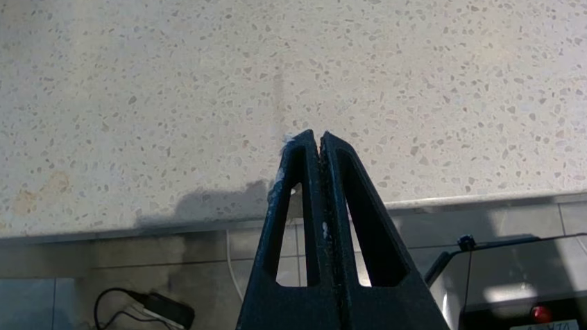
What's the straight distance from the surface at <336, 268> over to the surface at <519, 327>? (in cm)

Roughly 84.7 cm.

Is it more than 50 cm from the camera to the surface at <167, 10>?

no

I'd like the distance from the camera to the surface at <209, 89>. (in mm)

Around 260 mm.

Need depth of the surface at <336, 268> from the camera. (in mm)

That's 90 mm.

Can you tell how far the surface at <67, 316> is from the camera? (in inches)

I'd say 45.3 in.

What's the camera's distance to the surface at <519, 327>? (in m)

0.795 m from the camera.

